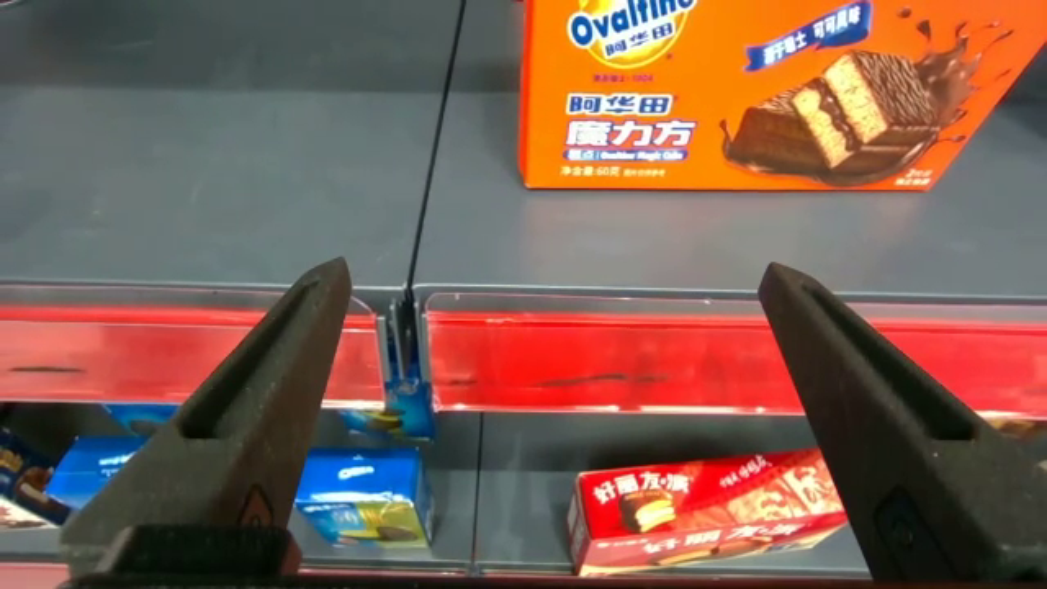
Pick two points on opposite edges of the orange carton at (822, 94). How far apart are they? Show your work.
Actual span ≈ 18.7 cm
Edge pixels: (522, 94), (1002, 94)
Span in pixels = 1002 − 522 = 480 px
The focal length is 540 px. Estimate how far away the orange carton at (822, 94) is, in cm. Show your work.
Distance from the camera = focal length × actual span ÷ span in pixels = 540 × 18.7 ÷ 480 = 21.0 cm
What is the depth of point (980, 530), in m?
0.064
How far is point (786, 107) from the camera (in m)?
0.209
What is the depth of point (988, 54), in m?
0.194
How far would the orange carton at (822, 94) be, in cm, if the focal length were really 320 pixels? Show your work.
Distance from the camera = focal length × actual span ÷ span in pixels = 320 × 18.7 ÷ 480 = 12.5 cm
